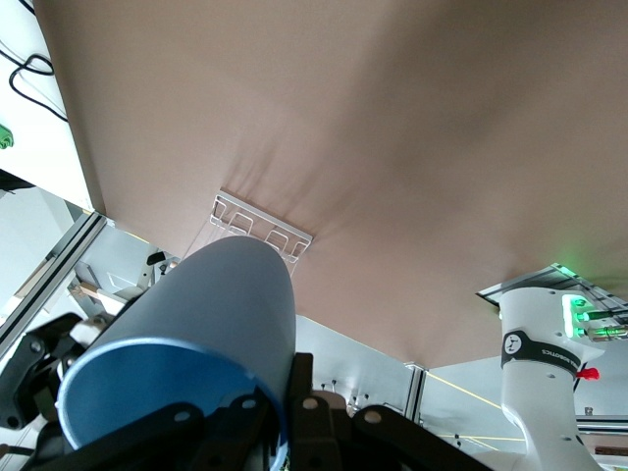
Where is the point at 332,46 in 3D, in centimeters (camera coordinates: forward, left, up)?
(46.3, -1.9, 23.3)

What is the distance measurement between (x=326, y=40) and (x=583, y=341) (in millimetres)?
634

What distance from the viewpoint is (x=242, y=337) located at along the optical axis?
0.414 feet

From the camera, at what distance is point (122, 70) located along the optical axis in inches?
24.27

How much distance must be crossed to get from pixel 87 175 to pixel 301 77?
724mm

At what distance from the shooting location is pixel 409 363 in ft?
4.346

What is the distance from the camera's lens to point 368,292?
97.6cm

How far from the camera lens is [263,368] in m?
0.123

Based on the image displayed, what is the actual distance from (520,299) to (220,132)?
63.1 cm

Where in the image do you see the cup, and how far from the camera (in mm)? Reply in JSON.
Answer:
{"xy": [196, 344], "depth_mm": 113}

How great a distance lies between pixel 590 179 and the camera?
1.619 ft

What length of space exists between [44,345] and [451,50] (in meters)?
0.531

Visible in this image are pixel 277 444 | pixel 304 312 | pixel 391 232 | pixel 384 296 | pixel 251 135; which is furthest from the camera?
pixel 304 312

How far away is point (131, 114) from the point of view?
0.701 meters

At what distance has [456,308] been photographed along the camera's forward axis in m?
0.895

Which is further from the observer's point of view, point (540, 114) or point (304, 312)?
point (304, 312)

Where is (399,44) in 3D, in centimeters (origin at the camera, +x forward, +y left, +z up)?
(43.4, -9.6, 22.2)

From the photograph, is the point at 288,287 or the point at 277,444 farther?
the point at 288,287
